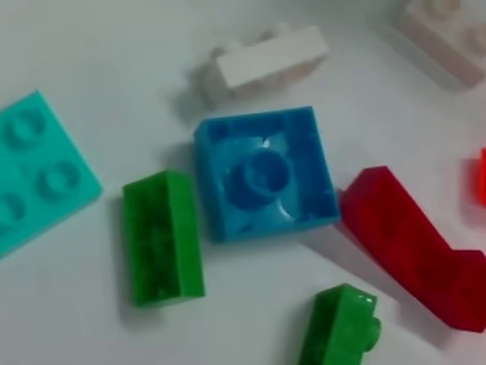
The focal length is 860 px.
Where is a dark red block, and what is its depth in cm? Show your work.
Position in the image: (457, 283)
Edges: (397, 279), (438, 233)
Apparent size = √((438 − 397)² + (279 − 233)²) = 62 px
Actual size ≈ 1.6 cm
Depth = focal length × actual size ÷ apparent size = 860 × 1.6 ÷ 62 = 22.2 cm
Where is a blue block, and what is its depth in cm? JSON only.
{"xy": [17, 176], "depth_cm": 21.2}
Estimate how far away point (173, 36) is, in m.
0.241
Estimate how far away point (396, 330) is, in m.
0.230
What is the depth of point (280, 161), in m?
0.226
